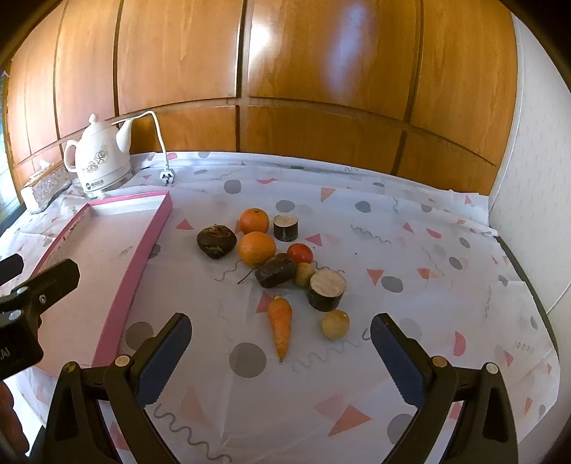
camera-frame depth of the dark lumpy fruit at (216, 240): 24.4cm
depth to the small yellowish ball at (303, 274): 21.7cm
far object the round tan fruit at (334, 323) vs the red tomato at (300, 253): The red tomato
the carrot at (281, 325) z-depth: 18.0cm
